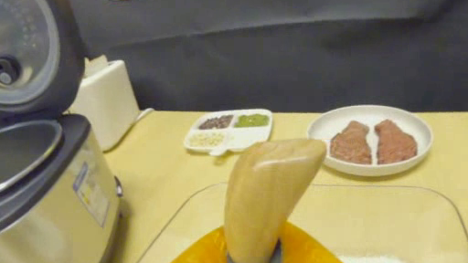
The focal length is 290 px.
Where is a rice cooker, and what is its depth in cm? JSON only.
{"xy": [21, 212], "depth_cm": 14.4}
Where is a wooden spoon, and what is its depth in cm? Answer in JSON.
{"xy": [267, 198], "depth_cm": 9.2}
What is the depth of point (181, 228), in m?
0.326
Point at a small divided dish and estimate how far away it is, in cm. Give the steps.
Location: (229, 131)
Opposite edges: (185, 137), (272, 128)
Size in the image = sqrt((272 - 185)^2 + (137 - 128)^2) = 87 px
Physical size ≈ 17.1 cm
Distance from the camera = focal length * physical size / size in the image = 290 * 17.1 / 87 = 57.0 cm
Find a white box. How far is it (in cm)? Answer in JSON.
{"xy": [107, 94], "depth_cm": 57.4}
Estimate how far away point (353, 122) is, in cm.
50.9
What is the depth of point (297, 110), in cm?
78.6
